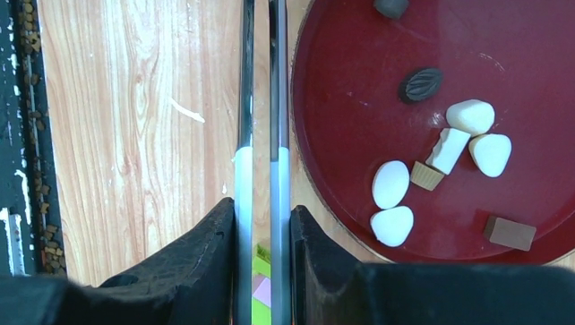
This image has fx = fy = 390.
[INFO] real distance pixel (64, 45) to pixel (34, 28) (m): 0.035
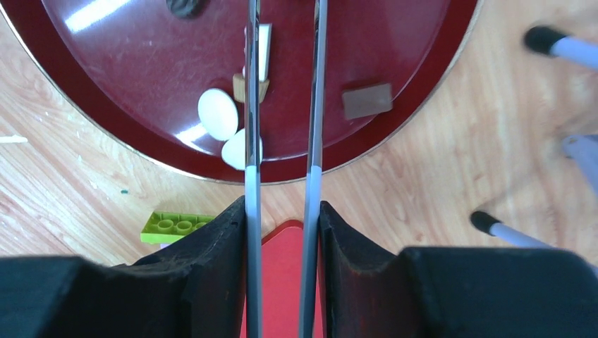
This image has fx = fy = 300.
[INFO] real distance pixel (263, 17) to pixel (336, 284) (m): 0.193
